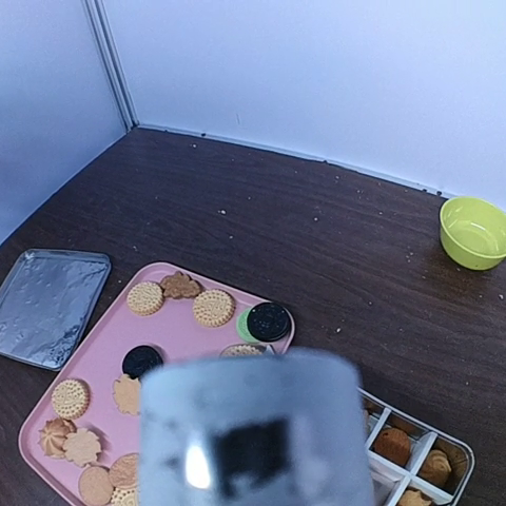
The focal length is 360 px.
Which half of the photo could be discarded by mistake without losing the whole yellow-green bowl at pixel 480,236, right or left?
(1) right (2) left
=> (2) left
If I pad the canvas so the square foil tray at pixel 39,311 ends up centred, which side needs the extra padding, right or left?
(1) right (2) left
=> (2) left
Is a leftward sweep from the image centre the one that risks meeting the square foil tray at pixel 39,311?
(1) yes (2) no
=> (1) yes
